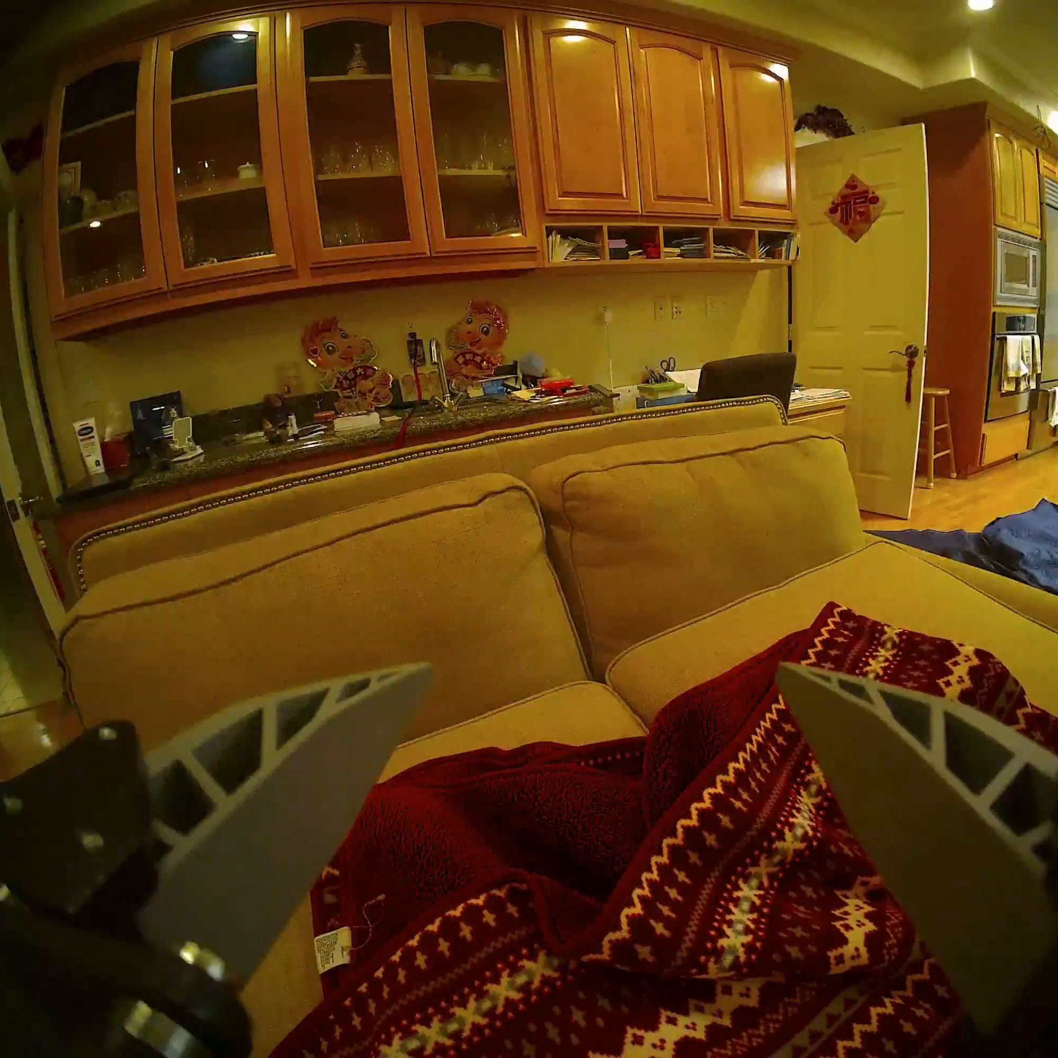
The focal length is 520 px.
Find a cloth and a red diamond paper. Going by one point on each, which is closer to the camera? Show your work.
Cloth: pixel (1042, 548), depth ≈ 209.4 cm
Red diamond paper: pixel (857, 203), depth ≈ 238.2 cm
Compare the depths: 209.4 < 238.2
Closer: cloth
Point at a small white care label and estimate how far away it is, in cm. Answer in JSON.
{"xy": [330, 945], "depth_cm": 31.6}
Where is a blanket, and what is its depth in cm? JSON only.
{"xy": [667, 894], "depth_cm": 29.8}
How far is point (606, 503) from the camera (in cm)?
77.4
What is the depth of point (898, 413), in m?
2.58
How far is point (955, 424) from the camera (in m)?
3.17
